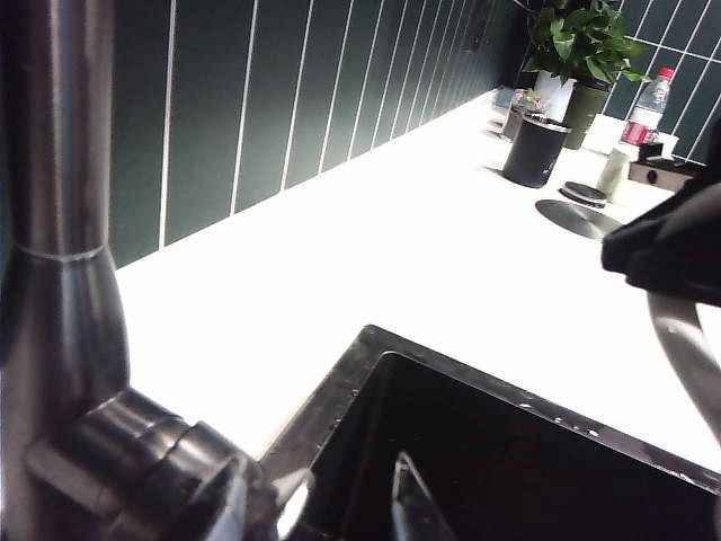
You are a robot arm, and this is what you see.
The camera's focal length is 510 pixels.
The separation between the fingertips and the faucet seen at (61,271) measures 0.099 meters.
